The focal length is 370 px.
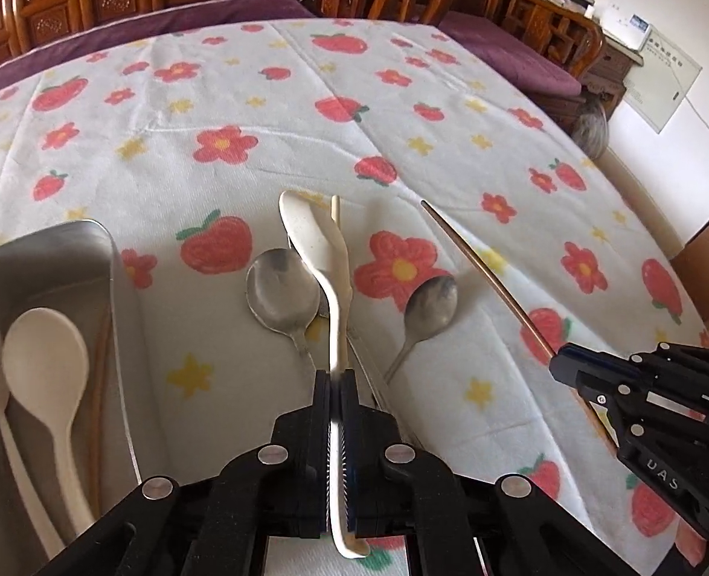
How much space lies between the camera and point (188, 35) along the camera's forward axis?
406mm

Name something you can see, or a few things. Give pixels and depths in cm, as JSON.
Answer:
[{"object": "small metal spoon", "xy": [433, 304], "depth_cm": 21.9}, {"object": "brown chopstick", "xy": [99, 380], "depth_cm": 16.8}, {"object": "large metal spoon", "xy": [282, 295], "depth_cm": 20.5}, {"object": "metal tray", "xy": [34, 253], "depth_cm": 15.4}, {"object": "cream plastic spoon", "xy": [315, 241], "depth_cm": 14.2}]

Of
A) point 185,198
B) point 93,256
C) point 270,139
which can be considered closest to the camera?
point 93,256

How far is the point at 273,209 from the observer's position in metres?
0.26

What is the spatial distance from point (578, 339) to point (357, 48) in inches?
17.75

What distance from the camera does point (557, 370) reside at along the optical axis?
0.19 metres

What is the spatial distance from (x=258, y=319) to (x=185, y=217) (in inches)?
3.83

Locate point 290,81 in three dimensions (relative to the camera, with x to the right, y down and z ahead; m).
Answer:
(-0.068, -0.226, 0.357)

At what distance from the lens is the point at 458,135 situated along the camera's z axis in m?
0.36

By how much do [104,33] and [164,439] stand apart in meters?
1.03

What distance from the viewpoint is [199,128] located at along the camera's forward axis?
0.29 meters

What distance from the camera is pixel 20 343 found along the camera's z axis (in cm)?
13.5

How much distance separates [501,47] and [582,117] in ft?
2.44

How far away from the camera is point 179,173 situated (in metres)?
0.26

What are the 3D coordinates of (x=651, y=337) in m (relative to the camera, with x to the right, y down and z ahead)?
(0.285, 0.046, 0.269)

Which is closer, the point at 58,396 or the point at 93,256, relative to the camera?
the point at 58,396

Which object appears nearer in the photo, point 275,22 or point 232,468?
point 232,468

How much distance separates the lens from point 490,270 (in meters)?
0.26
